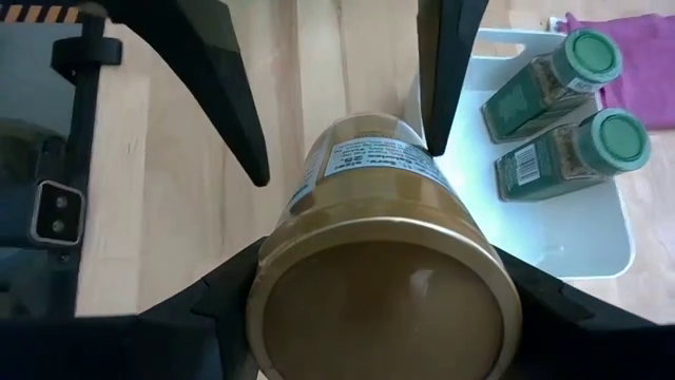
I'd like to know the distance between pixel (x=26, y=272) and pixel (x=284, y=168).
A. 21.7 centimeters
B. 35.9 centimeters
C. 13.2 centimeters
D. 8.0 centimeters
Answer:
A
How far would I have to move to get from pixel (x=382, y=364) to pixel (x=428, y=62) in a straight line?
A. 31.9 centimeters
B. 9.6 centimeters
C. 17.5 centimeters
D. 5.2 centimeters
Answer:
B
am i right that pixel (x=26, y=272) is further from camera than pixel (x=434, y=90)
A. Yes
B. No
Answer:
A
Where along the depth axis is pixel (x=382, y=364), counting from the camera?
A. 2.5 centimeters
B. 4.4 centimeters
C. 1.5 centimeters
D. 7.7 centimeters
Answer:
D
